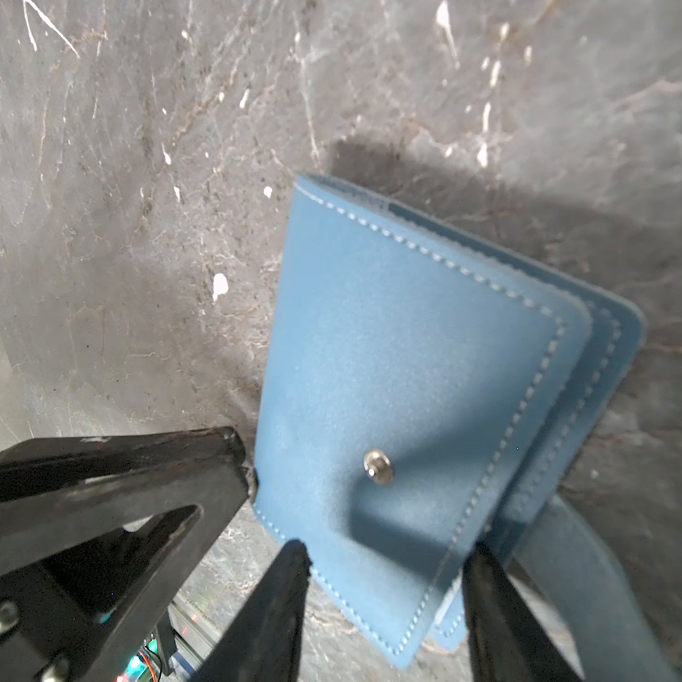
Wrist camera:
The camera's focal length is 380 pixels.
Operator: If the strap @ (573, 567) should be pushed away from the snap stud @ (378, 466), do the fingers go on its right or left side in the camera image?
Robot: left
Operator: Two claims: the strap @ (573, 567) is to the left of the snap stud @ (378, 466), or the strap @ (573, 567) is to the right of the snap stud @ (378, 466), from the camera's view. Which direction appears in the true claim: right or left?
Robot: right
